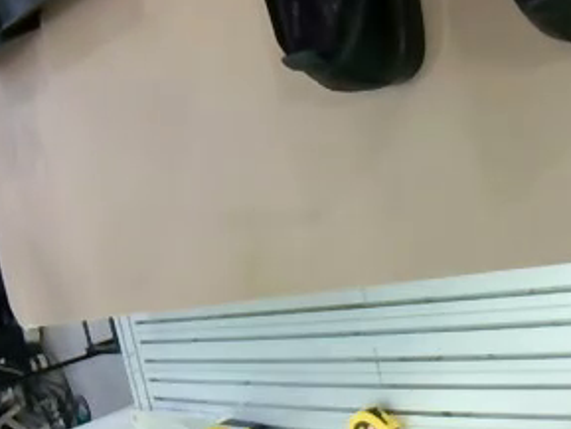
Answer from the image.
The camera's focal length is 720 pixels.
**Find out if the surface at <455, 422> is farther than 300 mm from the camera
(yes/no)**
Yes

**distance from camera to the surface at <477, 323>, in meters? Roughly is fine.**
0.66 m or so.

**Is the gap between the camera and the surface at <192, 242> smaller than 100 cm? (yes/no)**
Yes

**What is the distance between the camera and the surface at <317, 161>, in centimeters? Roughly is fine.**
Close to 58 cm.

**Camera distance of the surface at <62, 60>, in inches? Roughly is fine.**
Estimated at 33 in.

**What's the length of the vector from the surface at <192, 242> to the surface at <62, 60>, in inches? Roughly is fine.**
12 in or so.

